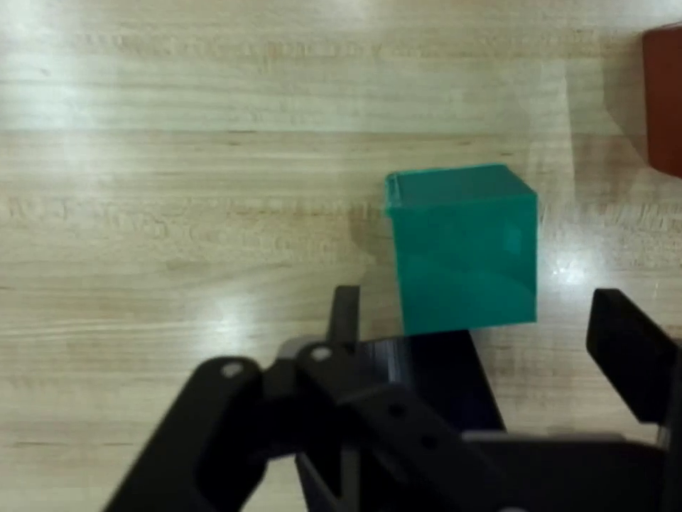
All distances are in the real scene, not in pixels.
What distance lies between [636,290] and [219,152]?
0.17 m

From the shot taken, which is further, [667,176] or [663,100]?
[667,176]

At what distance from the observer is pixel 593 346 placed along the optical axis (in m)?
0.16

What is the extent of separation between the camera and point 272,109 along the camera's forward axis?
0.634 feet

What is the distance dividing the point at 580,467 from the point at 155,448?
7.1cm

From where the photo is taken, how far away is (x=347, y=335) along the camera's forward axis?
5.09 inches

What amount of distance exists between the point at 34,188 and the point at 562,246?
0.21 meters

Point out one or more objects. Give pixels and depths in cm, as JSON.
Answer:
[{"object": "glossy green block", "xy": [466, 267], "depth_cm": 16.0}]

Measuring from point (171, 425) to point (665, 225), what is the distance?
0.19 metres

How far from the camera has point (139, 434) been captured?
0.819ft

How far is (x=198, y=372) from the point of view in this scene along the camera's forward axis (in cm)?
11.2

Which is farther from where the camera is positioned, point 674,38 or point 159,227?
point 159,227

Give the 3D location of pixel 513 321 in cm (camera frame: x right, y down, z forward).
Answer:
(5.6, 2.1, 16.5)

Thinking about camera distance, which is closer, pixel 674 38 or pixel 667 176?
pixel 674 38

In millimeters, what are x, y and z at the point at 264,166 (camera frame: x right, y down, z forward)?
(-29, -34, 201)

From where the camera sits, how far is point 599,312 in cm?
15.4

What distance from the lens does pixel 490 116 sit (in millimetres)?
187

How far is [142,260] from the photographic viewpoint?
219 mm
